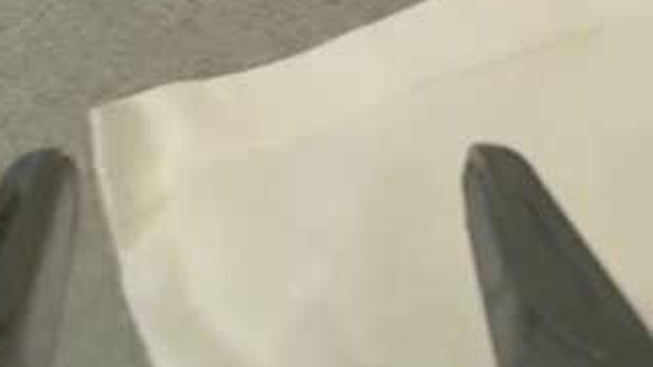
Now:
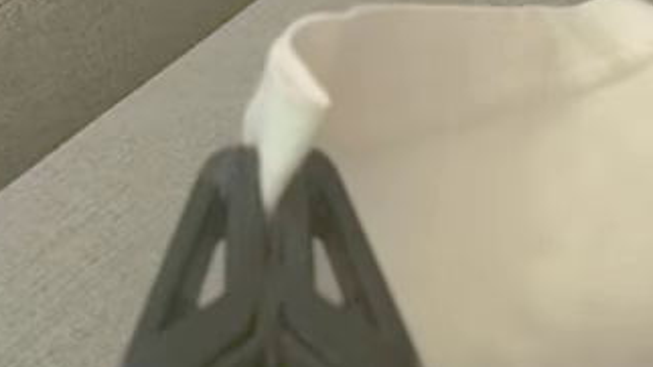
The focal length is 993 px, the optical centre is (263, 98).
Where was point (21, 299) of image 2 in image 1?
out of view
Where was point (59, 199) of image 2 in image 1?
out of view
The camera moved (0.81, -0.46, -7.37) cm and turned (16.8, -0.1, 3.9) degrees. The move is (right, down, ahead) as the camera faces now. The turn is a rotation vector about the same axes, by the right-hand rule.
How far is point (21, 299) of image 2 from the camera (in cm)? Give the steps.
In image 1: out of view, so can't triangulate
Depth by eye: about 24.9 cm
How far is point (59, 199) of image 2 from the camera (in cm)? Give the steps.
In image 1: out of view, so can't triangulate
Depth by eye: about 27.5 cm
